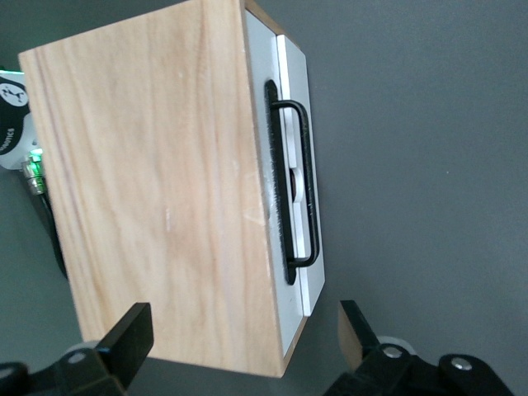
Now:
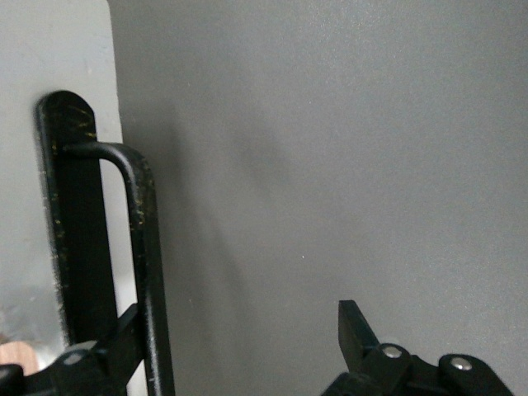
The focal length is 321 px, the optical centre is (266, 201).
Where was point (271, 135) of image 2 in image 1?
[427, 91]
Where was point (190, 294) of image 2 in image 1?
[363, 205]
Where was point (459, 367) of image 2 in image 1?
on the gripper
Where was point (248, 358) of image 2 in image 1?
[405, 247]
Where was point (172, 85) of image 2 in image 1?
[355, 62]
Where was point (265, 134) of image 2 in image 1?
[422, 90]
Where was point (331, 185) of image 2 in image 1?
[471, 122]
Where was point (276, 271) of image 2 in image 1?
[428, 184]
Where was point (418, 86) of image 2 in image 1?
out of view
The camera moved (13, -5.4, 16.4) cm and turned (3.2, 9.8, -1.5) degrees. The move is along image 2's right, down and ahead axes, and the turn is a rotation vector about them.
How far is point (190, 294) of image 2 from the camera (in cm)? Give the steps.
In image 1: (363, 205)
Lens distortion: small
Corrected for the turn = (363, 205) rotated by (-3.2, -9.8, 1.5) degrees = (305, 224)
Shift in x = 305 - 190 = 115 px
Pixels from centre = 305 - 266 = 39 px
Depth = (focal length * move right - pixels from centre * move ahead) / shift = (321 * 13 - 39 * 16.4) / 115 = (4173 - 639.6) / 115 = 3533.4 / 115 = 30.7 cm
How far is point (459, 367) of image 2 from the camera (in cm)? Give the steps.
In image 1: it moves with the camera, so can't triangulate
Estimated depth ~ 9.4 cm
